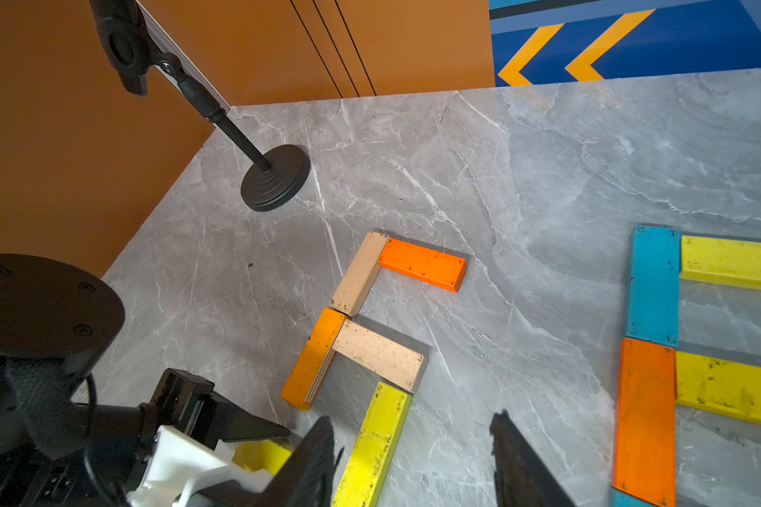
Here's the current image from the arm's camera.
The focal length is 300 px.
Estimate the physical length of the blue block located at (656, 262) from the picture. about 8.8 cm
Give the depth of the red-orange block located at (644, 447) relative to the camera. about 18.5 cm
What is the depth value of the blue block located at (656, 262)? about 22.9 cm
